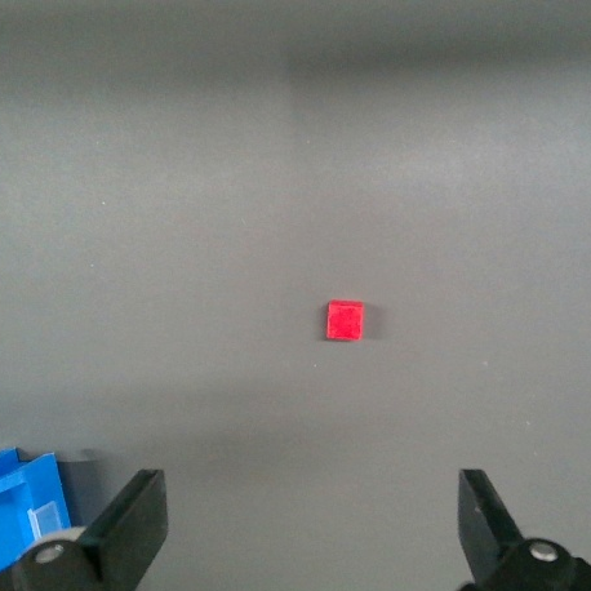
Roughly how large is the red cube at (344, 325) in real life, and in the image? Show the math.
True size ≈ 4.1 cm
Opposite edges: (344, 340), (346, 301)
Size in the image = √((346 - 344)² + (340 - 301)²) = 39 px
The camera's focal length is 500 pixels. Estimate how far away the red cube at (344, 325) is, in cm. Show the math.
Distance = focal length · true size / size in the image = 500 · 4.1 / 39 = 52.6 cm
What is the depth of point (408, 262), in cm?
54.2
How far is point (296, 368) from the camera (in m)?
0.56
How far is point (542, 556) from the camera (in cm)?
10.1
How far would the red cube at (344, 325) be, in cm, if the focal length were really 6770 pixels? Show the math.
Distance = focal length · true size / size in the image = 6770 · 4.1 / 39 = 711.7 cm
